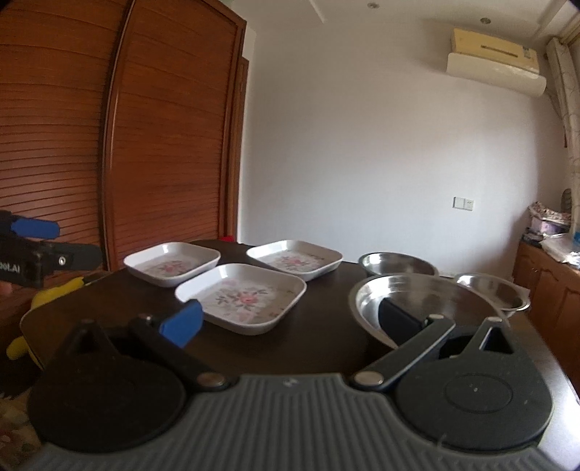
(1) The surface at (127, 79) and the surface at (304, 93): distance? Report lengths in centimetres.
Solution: That's roughly 167.4 centimetres.
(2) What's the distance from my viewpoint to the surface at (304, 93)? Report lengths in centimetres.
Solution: Around 202.6 centimetres.
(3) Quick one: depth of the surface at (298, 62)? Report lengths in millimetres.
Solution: The camera is 1985 millimetres from the surface at (298, 62).
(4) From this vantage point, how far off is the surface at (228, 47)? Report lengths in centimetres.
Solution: 105.0 centimetres or so.
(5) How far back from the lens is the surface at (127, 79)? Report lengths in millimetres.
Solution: I'd estimate 649 millimetres.
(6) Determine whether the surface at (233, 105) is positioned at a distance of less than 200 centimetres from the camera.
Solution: yes
